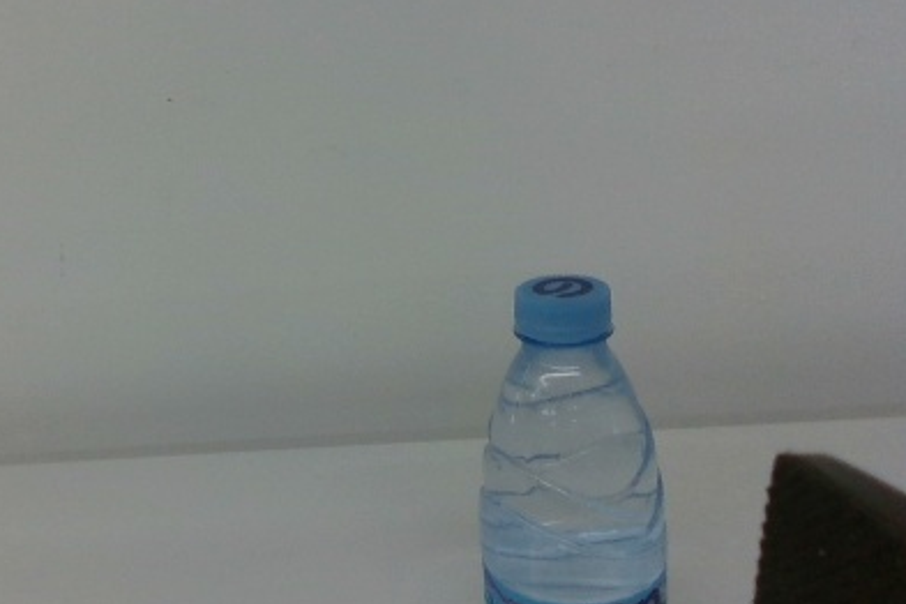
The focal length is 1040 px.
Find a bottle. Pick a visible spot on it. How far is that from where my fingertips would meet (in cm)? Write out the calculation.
Where the fingertips would meet: at (367, 580), depth: about 11.9 cm
Bottle: at (572, 476), depth: about 34.1 cm
Ahead = object depth - fingertip depth = 34.1 - 11.9 = 22.2 cm
Right of the fingertips: about 8.1 cm
Down from the fingertips: about 2.6 cm
Total distance = sqrt(ahead^2 + right^2 + down^2) = sqrt(22.2^2 + 8.1^2 + 2.6^2) = 23.8 cm
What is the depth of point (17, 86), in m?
0.600
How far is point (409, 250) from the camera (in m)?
0.622
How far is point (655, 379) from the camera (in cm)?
64.0
